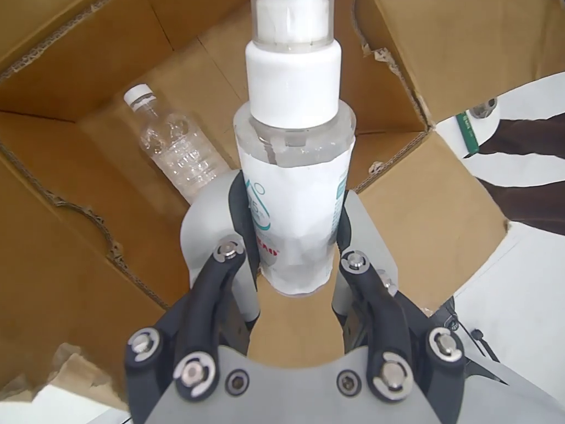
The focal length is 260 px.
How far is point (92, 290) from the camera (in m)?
0.172
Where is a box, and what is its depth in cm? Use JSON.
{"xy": [72, 8], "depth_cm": 16.3}
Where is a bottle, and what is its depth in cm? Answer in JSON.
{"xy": [172, 139], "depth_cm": 30.8}
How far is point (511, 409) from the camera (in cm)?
35.7
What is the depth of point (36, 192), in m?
0.176
